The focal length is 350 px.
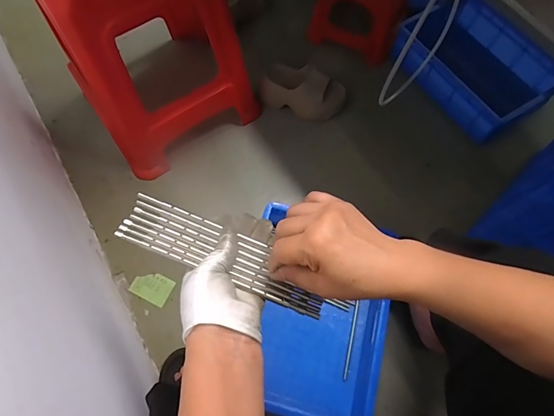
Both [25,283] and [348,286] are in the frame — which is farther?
[25,283]

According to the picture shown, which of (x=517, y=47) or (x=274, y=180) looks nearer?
(x=274, y=180)

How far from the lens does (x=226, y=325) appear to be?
287 millimetres

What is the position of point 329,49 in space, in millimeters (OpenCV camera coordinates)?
(156, -469, 1038)

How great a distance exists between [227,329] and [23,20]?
1.303 m

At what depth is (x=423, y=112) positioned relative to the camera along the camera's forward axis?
0.974 meters

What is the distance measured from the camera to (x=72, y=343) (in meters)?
0.496

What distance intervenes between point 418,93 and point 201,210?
0.680 m

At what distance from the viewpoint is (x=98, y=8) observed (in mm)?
570

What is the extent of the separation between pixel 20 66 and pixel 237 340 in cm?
117.2

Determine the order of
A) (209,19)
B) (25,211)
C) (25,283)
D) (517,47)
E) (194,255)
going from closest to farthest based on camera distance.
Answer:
1. (194,255)
2. (25,283)
3. (25,211)
4. (209,19)
5. (517,47)

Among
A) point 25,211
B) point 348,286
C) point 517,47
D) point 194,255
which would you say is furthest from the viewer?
point 517,47

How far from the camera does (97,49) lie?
608 mm

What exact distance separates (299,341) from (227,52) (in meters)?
0.666

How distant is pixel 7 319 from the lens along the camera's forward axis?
392 millimetres

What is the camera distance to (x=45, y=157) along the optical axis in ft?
2.789

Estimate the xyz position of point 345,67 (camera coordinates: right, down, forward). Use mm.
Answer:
(194, -397, 989)

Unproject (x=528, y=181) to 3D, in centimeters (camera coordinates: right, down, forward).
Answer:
(51.6, -5.4, 71.8)

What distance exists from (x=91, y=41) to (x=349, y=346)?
77.6cm

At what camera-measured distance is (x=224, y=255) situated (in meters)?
0.333

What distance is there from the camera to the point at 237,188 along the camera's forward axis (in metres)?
0.921

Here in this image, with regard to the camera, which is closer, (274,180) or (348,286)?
(348,286)

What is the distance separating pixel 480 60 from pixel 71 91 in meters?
1.199
